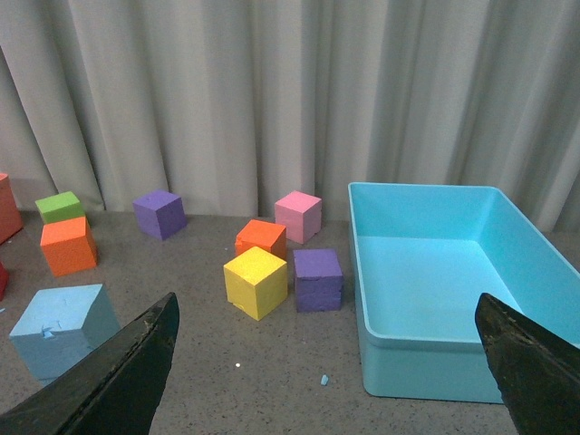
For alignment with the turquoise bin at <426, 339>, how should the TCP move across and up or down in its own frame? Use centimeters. 10.9 to the right / 17.3 down
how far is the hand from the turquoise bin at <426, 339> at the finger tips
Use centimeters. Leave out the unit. 24.9
